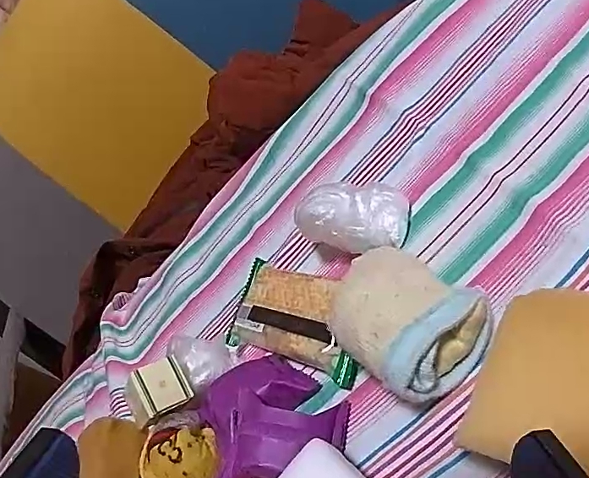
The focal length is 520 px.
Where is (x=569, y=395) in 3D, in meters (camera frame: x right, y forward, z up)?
(0.088, 0.144, -0.048)

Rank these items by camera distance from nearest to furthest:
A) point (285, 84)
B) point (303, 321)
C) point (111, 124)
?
1. point (303, 321)
2. point (285, 84)
3. point (111, 124)

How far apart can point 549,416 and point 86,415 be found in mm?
449

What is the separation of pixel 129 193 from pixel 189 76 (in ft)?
0.878

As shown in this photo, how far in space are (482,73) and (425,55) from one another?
60mm

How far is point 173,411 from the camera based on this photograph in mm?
295

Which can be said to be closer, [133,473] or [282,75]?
[133,473]

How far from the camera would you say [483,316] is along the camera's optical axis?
8.24 inches

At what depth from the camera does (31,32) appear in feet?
2.812

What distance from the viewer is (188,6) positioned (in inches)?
33.25

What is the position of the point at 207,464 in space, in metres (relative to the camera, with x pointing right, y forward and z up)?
(-0.048, 0.266, -0.124)

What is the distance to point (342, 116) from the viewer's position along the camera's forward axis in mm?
400

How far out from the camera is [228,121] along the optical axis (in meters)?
0.499

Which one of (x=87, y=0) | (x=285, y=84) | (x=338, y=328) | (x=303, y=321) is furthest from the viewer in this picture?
(x=87, y=0)

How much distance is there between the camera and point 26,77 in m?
0.891

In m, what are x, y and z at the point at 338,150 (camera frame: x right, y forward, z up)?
(0.032, 0.383, 0.066)

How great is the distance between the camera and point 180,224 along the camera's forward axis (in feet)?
2.634

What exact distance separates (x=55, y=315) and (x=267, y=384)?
1.043 metres

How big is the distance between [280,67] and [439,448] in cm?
37.4

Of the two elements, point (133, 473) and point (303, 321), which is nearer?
point (303, 321)

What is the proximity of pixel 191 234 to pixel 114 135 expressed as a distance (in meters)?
0.543

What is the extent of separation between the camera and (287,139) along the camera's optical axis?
1.432 ft

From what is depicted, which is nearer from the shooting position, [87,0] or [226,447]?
[226,447]
